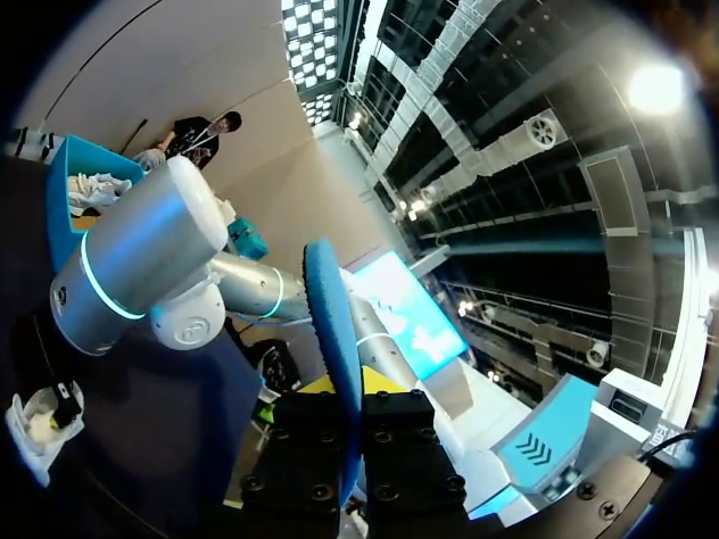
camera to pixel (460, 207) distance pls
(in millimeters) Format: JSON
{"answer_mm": 5542}
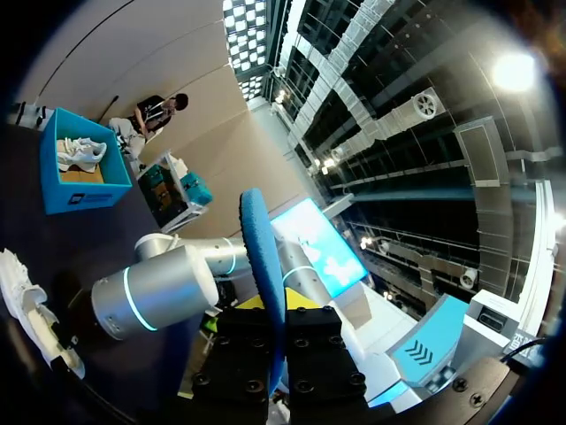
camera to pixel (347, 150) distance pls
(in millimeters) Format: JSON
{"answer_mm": 4996}
